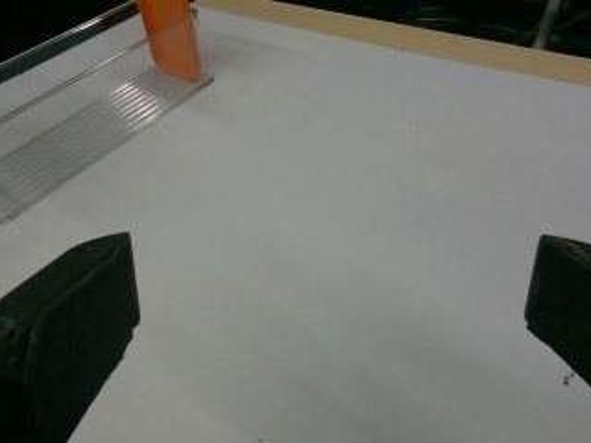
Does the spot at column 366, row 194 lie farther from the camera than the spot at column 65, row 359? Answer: Yes
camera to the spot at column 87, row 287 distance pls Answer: About 6.9 cm
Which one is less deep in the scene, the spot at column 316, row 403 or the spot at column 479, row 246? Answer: The spot at column 316, row 403
